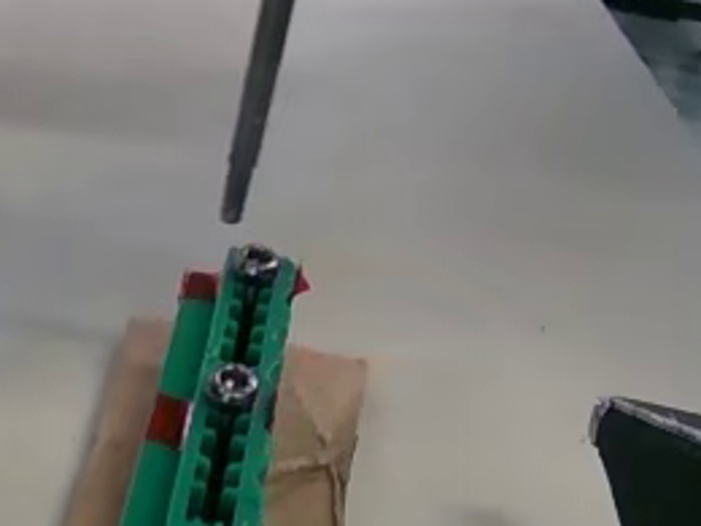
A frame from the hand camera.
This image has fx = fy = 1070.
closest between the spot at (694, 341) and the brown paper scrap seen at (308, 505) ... The brown paper scrap seen at (308, 505)
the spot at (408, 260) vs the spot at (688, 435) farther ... The spot at (408, 260)
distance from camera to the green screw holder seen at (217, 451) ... 10 cm
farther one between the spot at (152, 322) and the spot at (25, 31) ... The spot at (25, 31)
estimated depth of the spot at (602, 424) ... 10 cm
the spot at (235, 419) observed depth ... 10 cm
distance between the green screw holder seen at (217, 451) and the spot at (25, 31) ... 12 cm
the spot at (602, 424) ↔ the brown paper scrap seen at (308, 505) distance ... 3 cm
